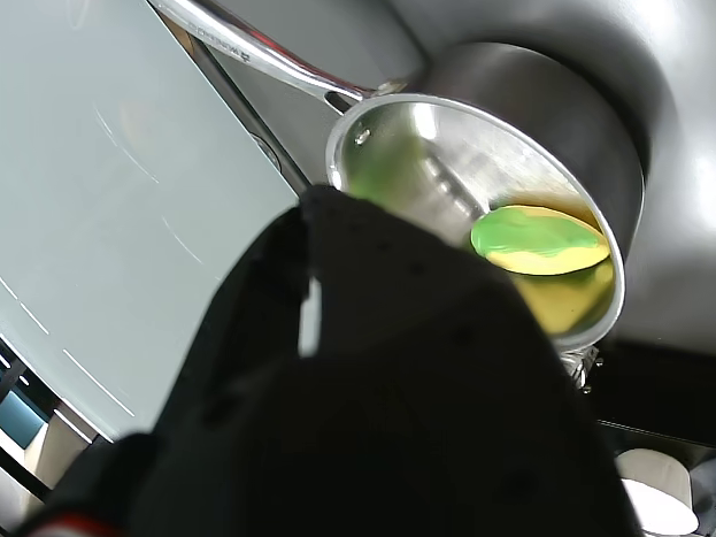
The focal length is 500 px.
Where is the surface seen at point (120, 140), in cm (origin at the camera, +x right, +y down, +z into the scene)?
(-25.8, -14.0, 47.5)

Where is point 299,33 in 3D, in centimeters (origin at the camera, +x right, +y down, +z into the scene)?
(-5.1, -20.7, 39.5)

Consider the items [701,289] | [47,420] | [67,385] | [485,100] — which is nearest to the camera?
[485,100]

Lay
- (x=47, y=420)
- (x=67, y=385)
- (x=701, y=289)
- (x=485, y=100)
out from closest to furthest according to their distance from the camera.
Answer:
(x=485, y=100)
(x=701, y=289)
(x=67, y=385)
(x=47, y=420)

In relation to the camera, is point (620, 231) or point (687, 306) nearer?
point (620, 231)

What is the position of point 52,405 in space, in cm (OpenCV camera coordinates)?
(-226.6, 102.2, 297.9)

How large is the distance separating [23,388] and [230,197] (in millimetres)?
3337

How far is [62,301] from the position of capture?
438 millimetres

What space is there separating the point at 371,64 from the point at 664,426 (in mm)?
388

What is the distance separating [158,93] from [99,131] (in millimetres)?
82

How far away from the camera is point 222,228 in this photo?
53.9cm

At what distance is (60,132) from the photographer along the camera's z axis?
0.435 metres

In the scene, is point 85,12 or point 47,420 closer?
point 85,12

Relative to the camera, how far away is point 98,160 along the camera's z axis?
0.462 m

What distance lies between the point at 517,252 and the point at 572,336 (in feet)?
0.257

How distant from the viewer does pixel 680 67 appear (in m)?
0.212

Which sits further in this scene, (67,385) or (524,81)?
(67,385)

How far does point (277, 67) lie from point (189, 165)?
0.866 feet

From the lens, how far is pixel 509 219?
1.205 ft

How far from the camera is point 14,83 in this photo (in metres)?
0.395

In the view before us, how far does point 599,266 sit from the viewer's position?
1.099ft

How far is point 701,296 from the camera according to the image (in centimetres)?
31.2

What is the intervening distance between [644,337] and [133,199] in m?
0.530
